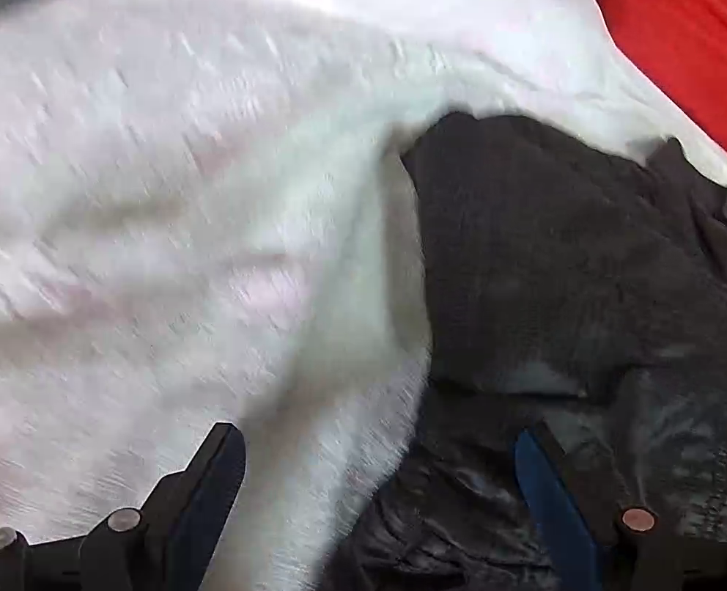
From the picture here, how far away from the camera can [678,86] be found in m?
0.48

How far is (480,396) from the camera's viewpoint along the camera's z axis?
16.6 cm

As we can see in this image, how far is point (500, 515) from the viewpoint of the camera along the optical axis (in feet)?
0.45

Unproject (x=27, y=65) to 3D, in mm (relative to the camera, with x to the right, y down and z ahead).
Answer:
(-278, -192, 258)

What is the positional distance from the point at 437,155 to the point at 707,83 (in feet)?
1.92

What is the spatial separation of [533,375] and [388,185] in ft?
0.44

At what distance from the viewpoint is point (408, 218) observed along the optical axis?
0.24 metres

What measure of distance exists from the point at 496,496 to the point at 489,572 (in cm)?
2.8

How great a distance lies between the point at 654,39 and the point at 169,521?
27.91 inches

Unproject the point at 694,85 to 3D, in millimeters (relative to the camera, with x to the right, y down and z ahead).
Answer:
(478, -314, 475)

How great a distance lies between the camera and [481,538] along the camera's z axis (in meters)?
0.13

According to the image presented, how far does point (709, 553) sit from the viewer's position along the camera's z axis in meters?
0.06

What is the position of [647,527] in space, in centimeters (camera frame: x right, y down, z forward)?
(5.3, 4.3, 6.4)

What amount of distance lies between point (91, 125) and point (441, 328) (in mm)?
254

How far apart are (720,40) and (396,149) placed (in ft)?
2.08

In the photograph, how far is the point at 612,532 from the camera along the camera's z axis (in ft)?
0.22

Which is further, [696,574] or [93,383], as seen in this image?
[93,383]

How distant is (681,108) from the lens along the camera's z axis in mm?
502

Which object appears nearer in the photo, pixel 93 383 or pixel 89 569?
pixel 89 569

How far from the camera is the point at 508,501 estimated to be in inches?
5.50
